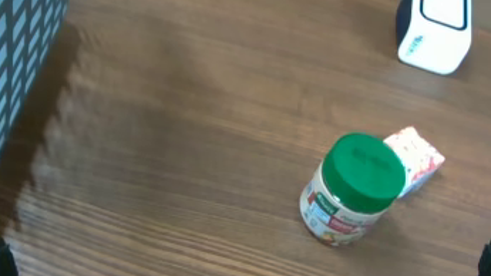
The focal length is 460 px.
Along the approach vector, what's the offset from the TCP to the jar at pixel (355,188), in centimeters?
22.1 centimeters.
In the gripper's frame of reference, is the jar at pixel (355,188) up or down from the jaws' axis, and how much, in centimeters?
Down: 15.1 centimeters.
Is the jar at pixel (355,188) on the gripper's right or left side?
Right.
